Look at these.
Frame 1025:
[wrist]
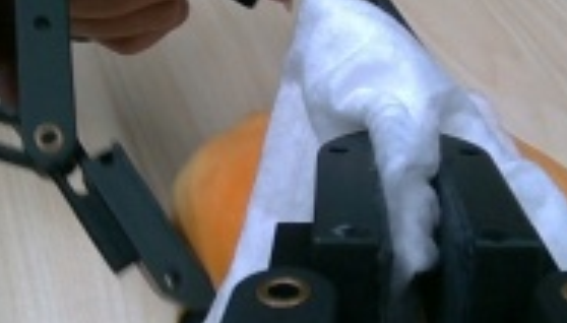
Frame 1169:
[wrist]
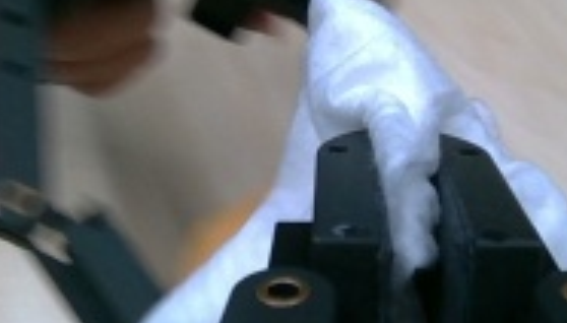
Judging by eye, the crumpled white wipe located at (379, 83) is 10.9 centimeters from the camera.
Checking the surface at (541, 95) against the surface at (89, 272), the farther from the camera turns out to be the surface at (541, 95).
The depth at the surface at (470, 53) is 29.5 centimeters.
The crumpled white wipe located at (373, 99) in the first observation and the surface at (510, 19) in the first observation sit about 24.4 centimeters from each other.
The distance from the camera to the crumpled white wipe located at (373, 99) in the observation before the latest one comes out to 10.5 centimeters.
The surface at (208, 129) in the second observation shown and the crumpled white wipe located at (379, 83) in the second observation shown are 17.5 centimeters apart.
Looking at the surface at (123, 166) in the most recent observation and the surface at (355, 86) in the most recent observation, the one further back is the surface at (123, 166) in the most recent observation.
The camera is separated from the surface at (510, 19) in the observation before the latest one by 31.9 centimeters.
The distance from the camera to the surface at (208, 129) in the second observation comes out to 27.8 centimeters.
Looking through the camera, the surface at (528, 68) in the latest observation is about 28.8 centimeters away.
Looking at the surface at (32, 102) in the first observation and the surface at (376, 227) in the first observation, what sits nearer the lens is the surface at (376, 227) in the first observation.
